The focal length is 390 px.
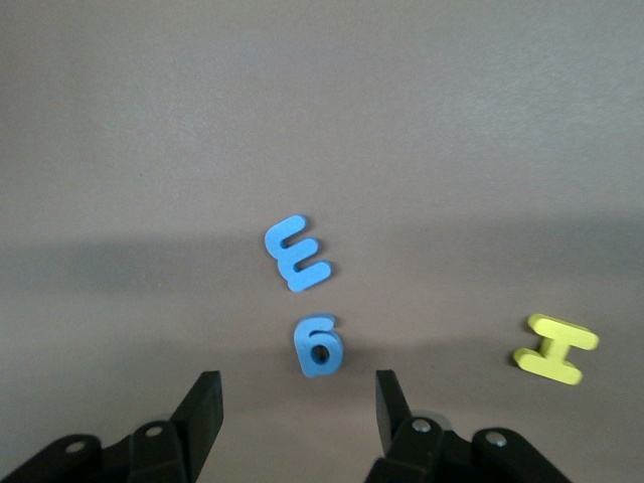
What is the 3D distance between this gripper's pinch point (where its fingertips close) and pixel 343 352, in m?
0.057

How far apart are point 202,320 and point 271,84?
13.4 centimetres

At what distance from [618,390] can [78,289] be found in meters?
0.305

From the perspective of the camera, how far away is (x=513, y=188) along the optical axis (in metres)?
0.194

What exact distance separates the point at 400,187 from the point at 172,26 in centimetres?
14.3

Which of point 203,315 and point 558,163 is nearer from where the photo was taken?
point 558,163

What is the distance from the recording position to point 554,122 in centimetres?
18.8

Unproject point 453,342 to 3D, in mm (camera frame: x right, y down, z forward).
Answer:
(70, 54, 210)

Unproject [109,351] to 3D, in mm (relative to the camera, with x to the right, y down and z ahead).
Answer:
(-128, 65, 230)

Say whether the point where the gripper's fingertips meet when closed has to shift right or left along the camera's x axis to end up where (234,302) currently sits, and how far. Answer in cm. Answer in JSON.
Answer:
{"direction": "left", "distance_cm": 3.9}

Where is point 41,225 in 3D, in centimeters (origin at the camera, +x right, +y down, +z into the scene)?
(-16.2, -1.0, 22.1)

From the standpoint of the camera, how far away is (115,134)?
0.209m

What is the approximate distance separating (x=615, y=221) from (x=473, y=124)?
0.283 feet

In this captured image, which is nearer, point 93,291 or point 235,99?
point 235,99

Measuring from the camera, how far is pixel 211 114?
20.3cm

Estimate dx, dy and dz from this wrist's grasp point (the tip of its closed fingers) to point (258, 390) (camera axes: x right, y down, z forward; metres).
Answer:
(-0.027, 0.026, 0.061)

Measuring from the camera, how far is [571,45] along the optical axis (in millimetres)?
182

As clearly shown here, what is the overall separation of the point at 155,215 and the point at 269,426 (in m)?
0.138

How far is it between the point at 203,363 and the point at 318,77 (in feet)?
0.557

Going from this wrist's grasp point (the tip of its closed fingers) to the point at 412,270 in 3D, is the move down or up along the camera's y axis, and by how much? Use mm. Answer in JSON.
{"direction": "up", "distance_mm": 45}

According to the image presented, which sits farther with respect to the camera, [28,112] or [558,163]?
[28,112]

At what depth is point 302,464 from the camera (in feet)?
0.753

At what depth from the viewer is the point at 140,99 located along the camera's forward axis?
0.672ft

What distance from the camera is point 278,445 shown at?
9.03 inches

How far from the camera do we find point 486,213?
0.648ft
